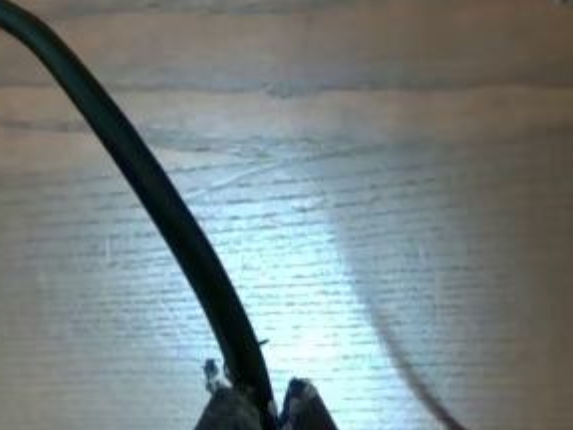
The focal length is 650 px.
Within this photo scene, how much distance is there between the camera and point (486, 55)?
0.194 metres

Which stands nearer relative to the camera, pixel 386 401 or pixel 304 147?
pixel 304 147

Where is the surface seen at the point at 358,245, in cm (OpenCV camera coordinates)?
(2.4, 1.0, 22.5)

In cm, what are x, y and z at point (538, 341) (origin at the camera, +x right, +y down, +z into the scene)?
(9.0, 4.5, 23.6)

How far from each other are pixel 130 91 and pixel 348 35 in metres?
0.072

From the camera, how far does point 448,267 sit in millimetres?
226

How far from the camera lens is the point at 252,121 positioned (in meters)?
0.209

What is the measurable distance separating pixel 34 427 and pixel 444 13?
23.7 centimetres

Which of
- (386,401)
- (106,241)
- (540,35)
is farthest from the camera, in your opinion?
(386,401)

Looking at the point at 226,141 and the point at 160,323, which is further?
the point at 160,323

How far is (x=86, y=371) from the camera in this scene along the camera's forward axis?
0.263 m

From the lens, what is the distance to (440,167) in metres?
0.211

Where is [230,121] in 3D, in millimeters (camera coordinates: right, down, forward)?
(-18, -30, 210)

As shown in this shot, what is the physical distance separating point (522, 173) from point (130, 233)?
0.440 feet

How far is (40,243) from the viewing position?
0.237 m

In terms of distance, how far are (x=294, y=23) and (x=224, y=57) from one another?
24 millimetres

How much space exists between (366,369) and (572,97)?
0.120 metres

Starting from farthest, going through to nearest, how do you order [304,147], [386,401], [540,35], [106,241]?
[386,401] > [106,241] > [304,147] > [540,35]

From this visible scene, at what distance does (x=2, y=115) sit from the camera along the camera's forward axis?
0.216 meters

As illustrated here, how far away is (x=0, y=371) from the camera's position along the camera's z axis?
0.268 metres

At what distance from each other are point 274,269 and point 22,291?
100mm

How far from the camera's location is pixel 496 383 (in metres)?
0.246

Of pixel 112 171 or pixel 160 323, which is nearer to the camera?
pixel 112 171
